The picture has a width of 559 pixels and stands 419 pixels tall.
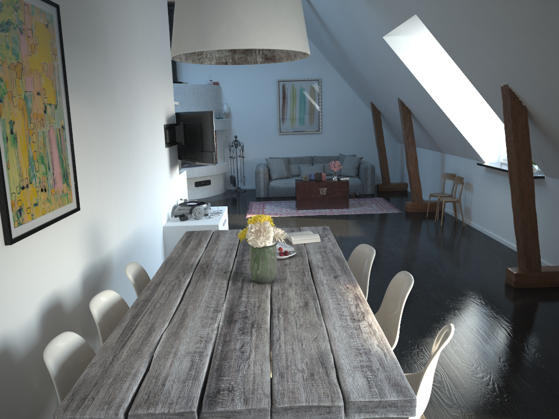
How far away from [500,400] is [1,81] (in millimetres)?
3087

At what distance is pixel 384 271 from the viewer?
16.8 ft

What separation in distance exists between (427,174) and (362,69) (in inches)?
89.2

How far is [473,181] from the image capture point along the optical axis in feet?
22.6

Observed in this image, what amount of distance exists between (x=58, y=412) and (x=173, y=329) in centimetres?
62

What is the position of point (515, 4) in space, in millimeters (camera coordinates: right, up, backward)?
(1576, 1368, -3231)

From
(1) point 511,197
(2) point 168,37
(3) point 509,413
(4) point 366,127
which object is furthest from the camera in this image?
(4) point 366,127

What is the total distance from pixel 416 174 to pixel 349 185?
2058 mm

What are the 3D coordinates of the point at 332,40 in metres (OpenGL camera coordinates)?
(0.95, 3.02, -8.67)

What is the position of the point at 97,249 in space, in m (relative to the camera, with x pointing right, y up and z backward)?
(-1.24, -0.27, -3.30)

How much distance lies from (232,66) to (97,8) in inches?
288

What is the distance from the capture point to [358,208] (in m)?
8.46

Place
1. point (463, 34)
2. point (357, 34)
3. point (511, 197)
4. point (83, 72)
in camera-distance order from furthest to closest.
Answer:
point (357, 34) > point (511, 197) > point (463, 34) > point (83, 72)

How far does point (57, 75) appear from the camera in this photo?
2.69 m

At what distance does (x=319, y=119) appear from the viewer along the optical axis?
35.4 ft

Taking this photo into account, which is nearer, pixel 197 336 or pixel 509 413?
pixel 197 336

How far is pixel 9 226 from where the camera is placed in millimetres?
2154

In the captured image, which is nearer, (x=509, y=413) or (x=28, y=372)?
(x=28, y=372)

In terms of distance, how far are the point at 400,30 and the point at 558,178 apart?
2.40m

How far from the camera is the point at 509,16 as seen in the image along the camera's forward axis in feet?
11.2

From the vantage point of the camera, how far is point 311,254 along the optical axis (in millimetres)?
3087

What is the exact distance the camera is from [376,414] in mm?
1529

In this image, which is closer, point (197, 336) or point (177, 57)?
point (197, 336)
